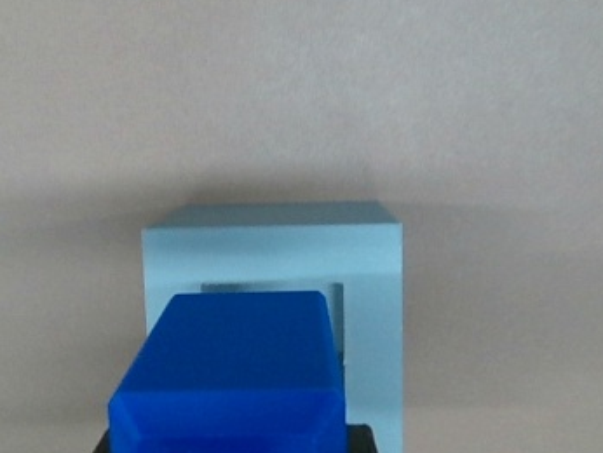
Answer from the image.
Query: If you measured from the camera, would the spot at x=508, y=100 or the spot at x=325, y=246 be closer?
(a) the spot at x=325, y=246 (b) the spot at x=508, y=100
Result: a
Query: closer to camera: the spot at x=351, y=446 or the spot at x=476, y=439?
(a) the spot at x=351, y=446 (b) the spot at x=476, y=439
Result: a
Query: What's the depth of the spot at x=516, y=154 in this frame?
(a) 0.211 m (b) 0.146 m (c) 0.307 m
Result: c
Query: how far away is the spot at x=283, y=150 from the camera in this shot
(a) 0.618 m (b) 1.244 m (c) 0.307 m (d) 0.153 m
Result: c
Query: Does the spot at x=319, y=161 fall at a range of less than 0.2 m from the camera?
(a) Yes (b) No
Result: b
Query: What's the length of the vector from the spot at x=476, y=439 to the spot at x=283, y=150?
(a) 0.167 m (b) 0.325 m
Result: a
